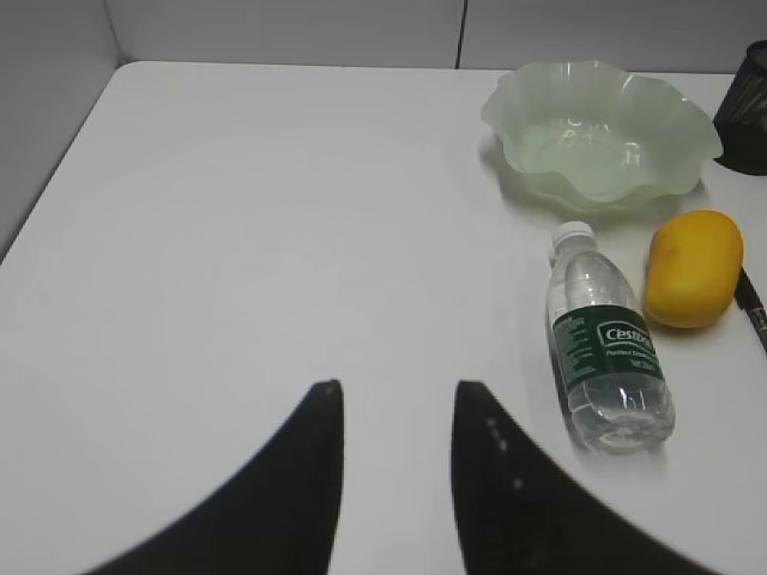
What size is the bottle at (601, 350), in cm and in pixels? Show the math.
Physical span ≈ 17.6 cm
Edge pixels: (560, 226), (634, 449)
Span in pixels = √((634 − 560)² + (449 − 226)²) = 235 px
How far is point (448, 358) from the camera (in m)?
0.420
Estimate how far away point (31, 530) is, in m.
0.330
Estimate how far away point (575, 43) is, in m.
0.691
